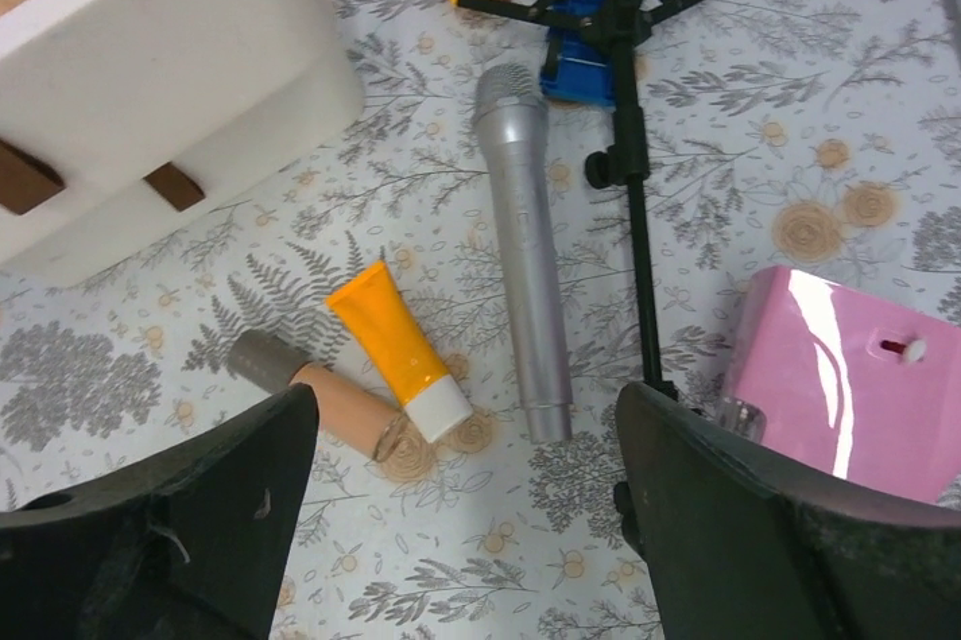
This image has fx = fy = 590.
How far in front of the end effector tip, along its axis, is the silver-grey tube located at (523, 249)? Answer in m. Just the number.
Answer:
0.172
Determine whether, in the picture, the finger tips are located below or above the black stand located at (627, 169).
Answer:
below
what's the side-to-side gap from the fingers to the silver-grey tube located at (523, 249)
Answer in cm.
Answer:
3.3 right
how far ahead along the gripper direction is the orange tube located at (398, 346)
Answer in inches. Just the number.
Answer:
5.3
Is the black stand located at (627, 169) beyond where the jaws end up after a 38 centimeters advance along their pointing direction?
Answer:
no
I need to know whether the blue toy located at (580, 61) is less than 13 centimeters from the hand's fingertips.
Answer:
no
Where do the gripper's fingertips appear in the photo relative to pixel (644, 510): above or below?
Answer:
above
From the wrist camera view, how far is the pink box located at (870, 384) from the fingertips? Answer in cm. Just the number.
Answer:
20.1
